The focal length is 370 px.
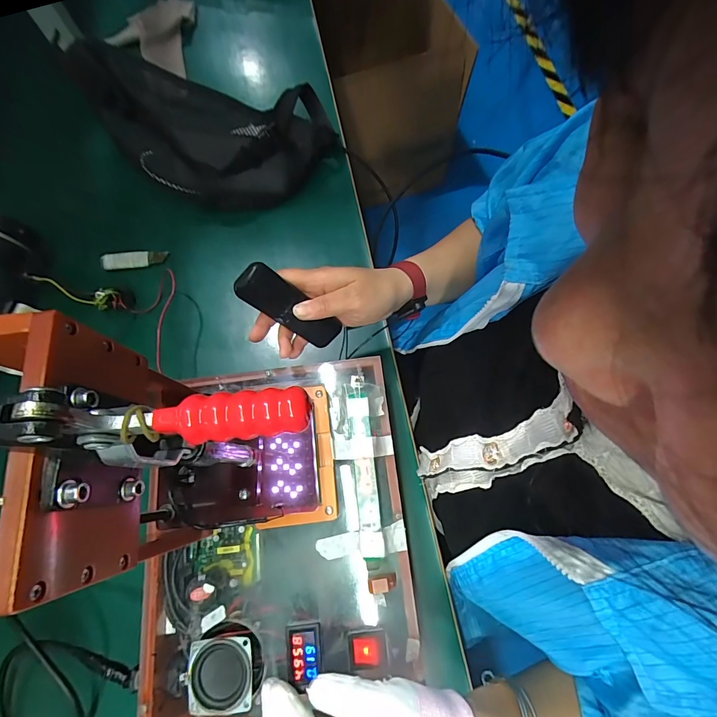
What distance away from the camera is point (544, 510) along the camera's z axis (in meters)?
0.24

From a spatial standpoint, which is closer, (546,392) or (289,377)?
(546,392)

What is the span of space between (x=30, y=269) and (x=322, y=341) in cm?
39.8

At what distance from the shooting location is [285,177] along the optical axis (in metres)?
0.53

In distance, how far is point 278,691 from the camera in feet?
0.85

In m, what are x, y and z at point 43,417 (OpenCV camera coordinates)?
(-0.102, 0.019, 0.121)

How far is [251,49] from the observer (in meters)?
0.64

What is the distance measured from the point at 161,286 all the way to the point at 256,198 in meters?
0.18

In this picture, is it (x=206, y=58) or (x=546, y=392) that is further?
(x=206, y=58)

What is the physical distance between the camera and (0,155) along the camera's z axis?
0.52m

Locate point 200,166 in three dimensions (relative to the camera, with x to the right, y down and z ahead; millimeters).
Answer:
(-210, -254, 494)

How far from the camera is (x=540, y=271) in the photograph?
23.4 cm

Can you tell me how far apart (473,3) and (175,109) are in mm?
1731

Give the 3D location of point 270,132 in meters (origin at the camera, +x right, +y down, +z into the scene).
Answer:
(-0.113, -0.291, 0.480)

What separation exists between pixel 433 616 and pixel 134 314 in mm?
510

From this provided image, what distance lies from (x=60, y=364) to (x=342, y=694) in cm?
27.4

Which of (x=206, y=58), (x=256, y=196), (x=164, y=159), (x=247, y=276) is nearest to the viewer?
(x=247, y=276)

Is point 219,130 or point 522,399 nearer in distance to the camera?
point 522,399

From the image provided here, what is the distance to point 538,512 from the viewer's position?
24.4cm

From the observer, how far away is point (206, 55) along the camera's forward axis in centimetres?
69.0

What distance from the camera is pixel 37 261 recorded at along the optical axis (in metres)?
0.47

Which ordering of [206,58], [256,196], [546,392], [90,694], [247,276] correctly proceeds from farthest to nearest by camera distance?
1. [206,58]
2. [256,196]
3. [90,694]
4. [247,276]
5. [546,392]
